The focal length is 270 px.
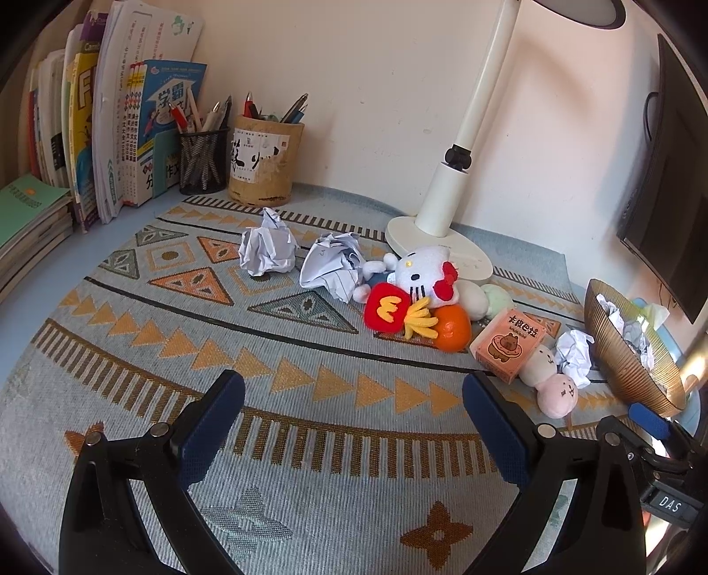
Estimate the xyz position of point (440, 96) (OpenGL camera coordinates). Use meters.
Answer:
(0.132, 0.294, -0.308)

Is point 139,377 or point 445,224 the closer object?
point 139,377

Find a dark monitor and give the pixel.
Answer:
(673,177)

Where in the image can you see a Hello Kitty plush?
[421, 270]

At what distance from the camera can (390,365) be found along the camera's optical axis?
192 mm

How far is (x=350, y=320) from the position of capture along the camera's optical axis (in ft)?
0.72

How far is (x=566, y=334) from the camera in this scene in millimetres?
221

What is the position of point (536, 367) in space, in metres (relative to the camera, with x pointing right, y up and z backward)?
(0.157, -0.061, -0.186)

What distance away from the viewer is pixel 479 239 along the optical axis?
16.97 inches

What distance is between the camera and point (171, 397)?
0.13m

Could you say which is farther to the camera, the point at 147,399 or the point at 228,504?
the point at 147,399

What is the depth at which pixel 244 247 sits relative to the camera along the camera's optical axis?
21.1 centimetres

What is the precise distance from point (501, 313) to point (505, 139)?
1.028ft

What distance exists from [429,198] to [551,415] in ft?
0.99

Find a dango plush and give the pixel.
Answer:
(556, 389)

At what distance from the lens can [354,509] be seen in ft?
0.35

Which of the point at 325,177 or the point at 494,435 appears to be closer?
the point at 494,435

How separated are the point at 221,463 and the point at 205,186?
0.37 m

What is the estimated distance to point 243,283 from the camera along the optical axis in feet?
0.72

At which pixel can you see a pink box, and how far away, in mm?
(509, 343), 194 mm

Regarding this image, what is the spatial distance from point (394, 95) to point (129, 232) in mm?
398
